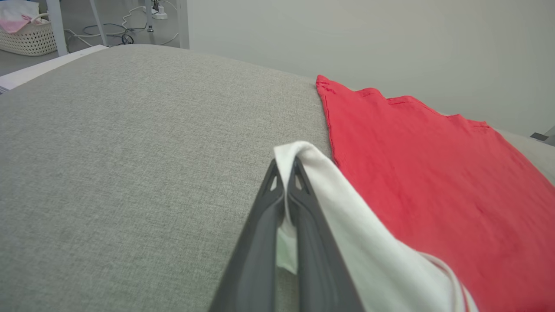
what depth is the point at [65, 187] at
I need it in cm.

It's roughly 14.8 cm from the lens.

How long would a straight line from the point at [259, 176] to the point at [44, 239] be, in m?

Straight line: 0.148 m.

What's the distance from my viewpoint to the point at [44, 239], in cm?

12.4 cm or so.

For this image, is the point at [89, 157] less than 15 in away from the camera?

Yes

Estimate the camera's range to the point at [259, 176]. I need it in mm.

Maybe 185 mm.

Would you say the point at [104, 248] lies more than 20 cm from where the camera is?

No

